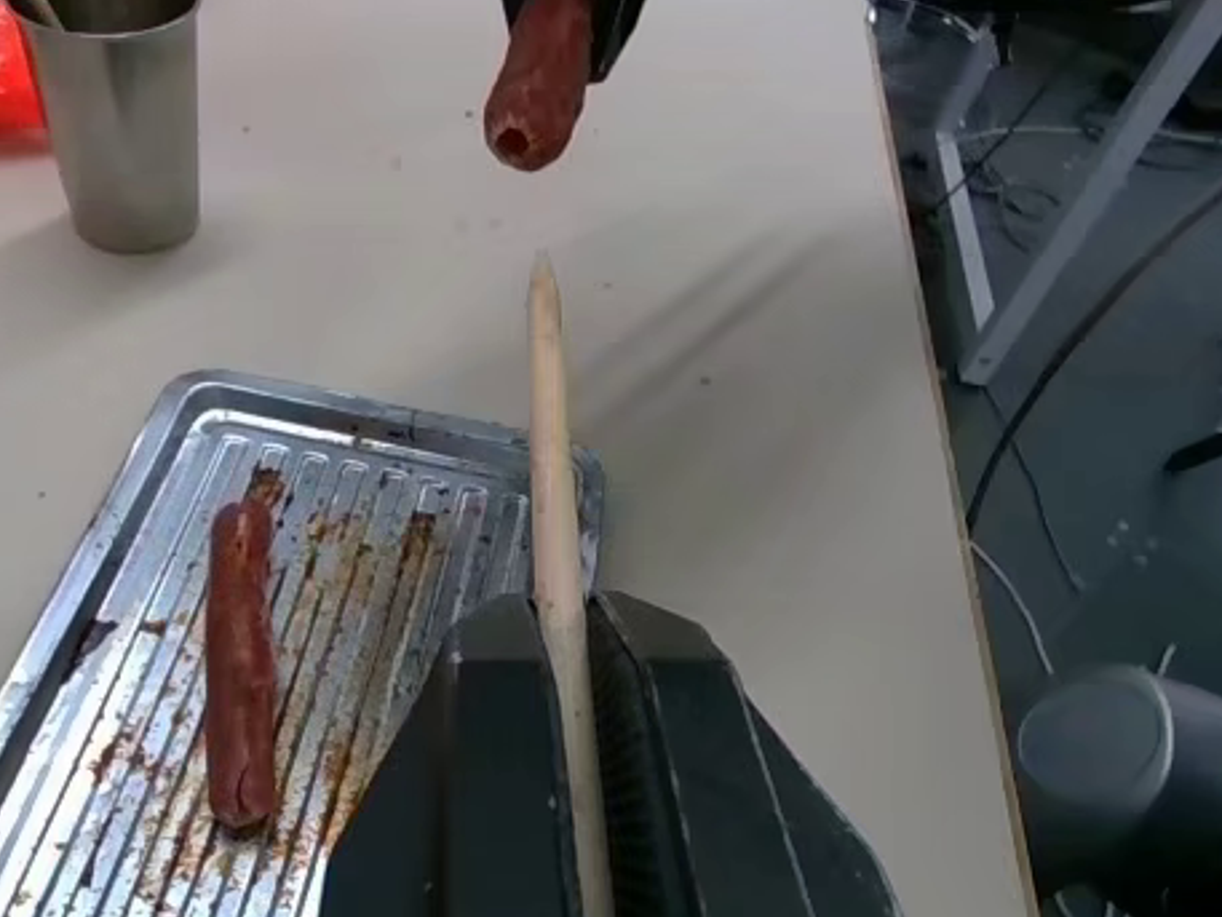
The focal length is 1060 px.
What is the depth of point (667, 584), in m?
0.32
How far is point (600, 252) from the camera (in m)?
0.43
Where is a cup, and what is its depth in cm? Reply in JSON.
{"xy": [121, 100], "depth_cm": 35.2}
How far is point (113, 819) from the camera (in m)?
0.25
